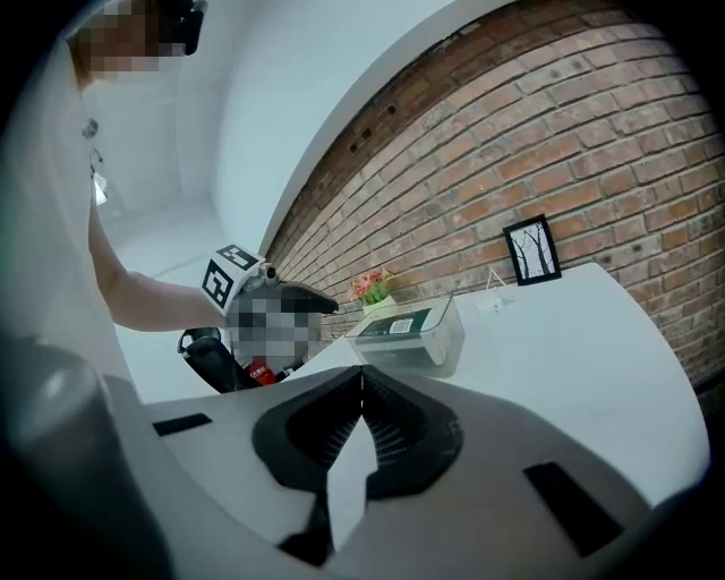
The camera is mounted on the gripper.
Input: Find the depth of the container at <436, 338>. I need it in mm.
Output: 223
Input: Looking at this photo, what's the depth of the surface at <406, 342> (mm)?
Output: 253
Input: Which is at less depth: the surface at <407, 249> or the surface at <292, 346>?
Output: surface at <292, 346>
Input: The packet at <395, 325> is how far from the camera (mm)?
Output: 302
Input: Depth of the surface at <519, 296> from the viewer (mm)?
Output: 312
Input: What's the z-distance of the surface at <423, 137> from the camera (mm)?
Output: 384
Input: Estimate, in the real 3D scene, the distance from the container at <436, 338> to the packet at <395, 325>. I need it in mm.
Output: 90
